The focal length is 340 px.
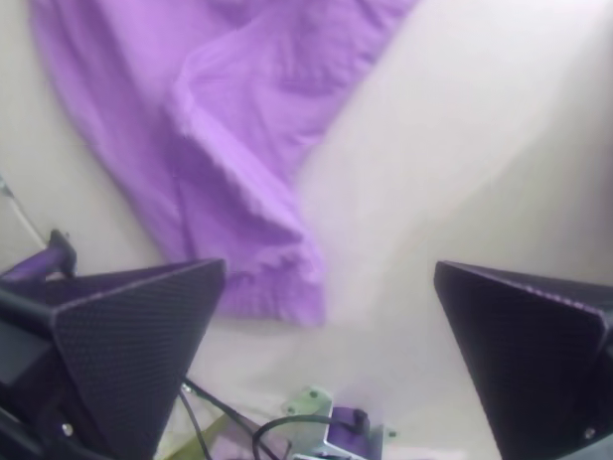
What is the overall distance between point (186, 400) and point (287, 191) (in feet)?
0.999

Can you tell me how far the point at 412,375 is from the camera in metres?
0.275

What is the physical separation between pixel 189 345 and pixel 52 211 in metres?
0.340

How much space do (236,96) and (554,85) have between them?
0.217 metres

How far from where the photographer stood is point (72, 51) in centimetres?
21.9

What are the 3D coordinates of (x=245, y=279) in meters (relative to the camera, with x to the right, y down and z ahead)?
(-0.043, 0.036, 0.240)

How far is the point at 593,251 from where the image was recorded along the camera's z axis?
202 mm

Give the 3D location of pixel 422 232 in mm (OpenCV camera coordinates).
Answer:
(80, 3, 226)

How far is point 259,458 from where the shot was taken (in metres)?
0.368

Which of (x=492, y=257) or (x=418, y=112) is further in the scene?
(x=492, y=257)

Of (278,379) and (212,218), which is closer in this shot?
(212,218)

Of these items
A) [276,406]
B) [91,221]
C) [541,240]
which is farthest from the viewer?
[276,406]

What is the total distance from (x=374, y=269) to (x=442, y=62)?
0.151m

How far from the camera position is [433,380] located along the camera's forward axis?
273 mm

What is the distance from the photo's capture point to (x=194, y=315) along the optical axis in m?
0.089

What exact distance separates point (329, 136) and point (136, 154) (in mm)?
154

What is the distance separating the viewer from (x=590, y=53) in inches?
5.96

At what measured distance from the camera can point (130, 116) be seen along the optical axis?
0.233 meters

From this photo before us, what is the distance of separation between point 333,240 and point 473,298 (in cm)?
16.2

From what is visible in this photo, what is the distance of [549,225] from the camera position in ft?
0.667

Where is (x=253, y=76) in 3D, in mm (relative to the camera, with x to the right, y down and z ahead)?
(-35, -98, 203)

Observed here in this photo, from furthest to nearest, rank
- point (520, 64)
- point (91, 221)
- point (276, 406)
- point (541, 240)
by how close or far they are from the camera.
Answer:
point (276, 406), point (91, 221), point (541, 240), point (520, 64)
